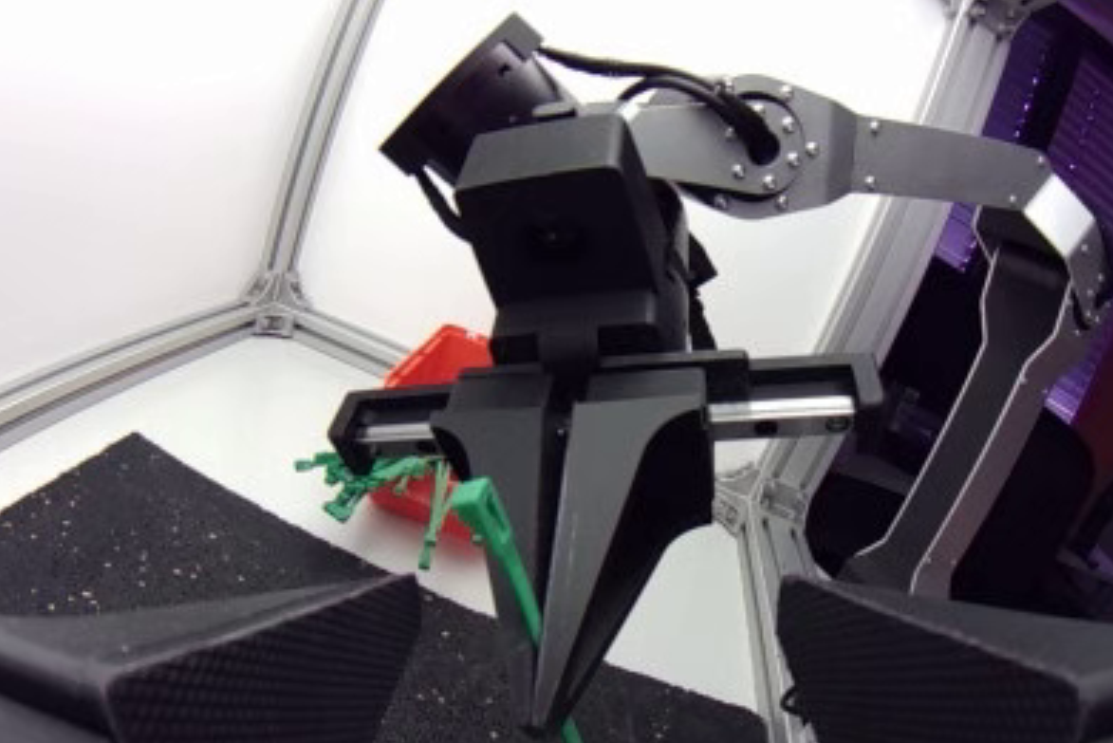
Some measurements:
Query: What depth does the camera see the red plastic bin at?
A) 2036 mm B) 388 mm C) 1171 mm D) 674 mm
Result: D) 674 mm
